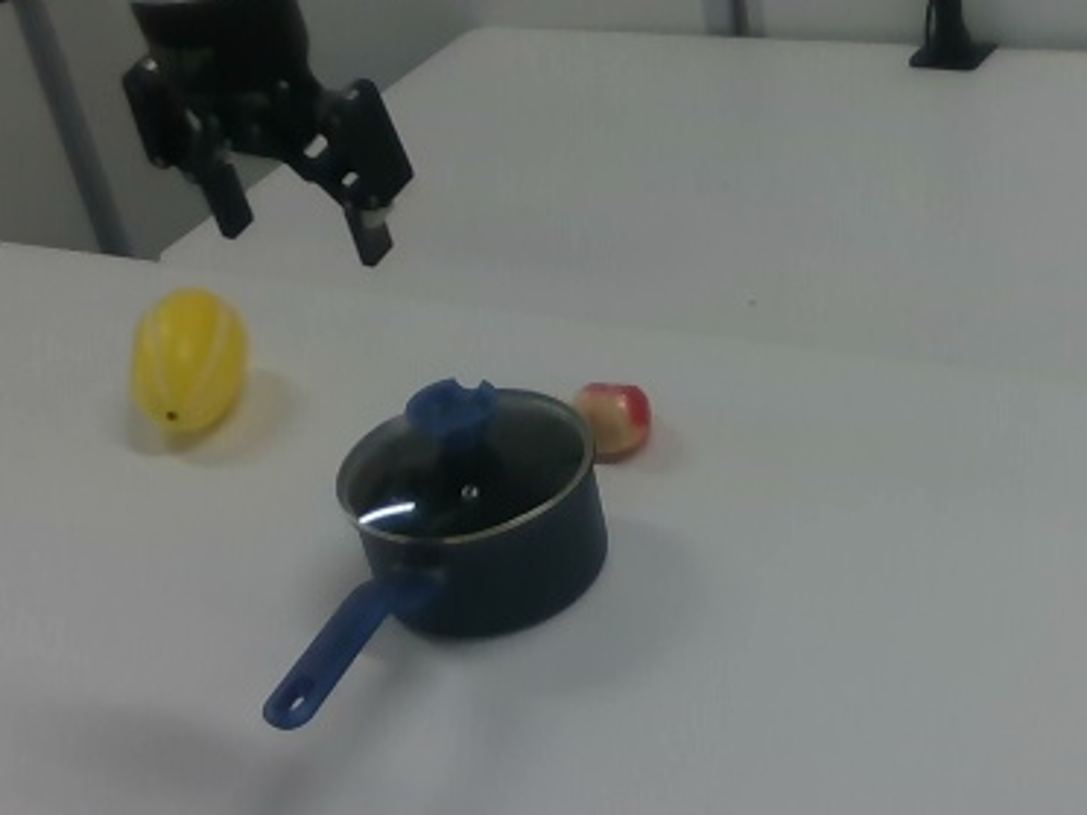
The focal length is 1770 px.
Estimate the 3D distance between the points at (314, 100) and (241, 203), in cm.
12.3
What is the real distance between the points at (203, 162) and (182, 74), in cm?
8.1
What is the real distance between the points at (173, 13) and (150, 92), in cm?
8.8
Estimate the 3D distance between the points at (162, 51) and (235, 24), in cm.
4.2
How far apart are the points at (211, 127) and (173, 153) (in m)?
0.06
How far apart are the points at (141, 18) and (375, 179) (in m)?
0.13
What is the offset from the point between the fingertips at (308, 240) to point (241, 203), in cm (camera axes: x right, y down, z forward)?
-3.9, -2.2, 1.2
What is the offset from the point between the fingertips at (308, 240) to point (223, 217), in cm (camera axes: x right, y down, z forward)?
-4.6, -1.3, 0.1
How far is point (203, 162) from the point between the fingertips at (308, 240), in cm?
7.0
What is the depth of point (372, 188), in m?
0.88
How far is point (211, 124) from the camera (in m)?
0.89
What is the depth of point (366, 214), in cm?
90.5
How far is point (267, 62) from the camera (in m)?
0.84
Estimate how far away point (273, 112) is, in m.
0.88
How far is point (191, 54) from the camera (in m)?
0.83
